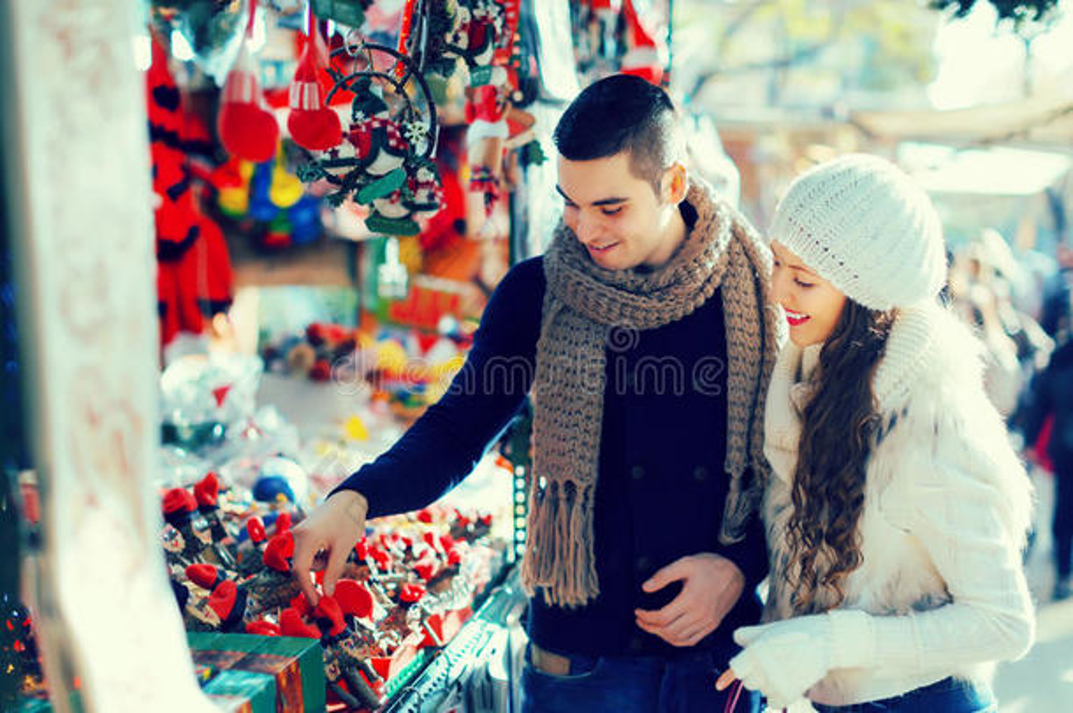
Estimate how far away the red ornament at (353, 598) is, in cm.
183.5
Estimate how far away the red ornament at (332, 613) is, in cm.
173.4
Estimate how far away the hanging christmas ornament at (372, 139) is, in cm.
166.4
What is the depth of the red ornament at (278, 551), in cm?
184.9
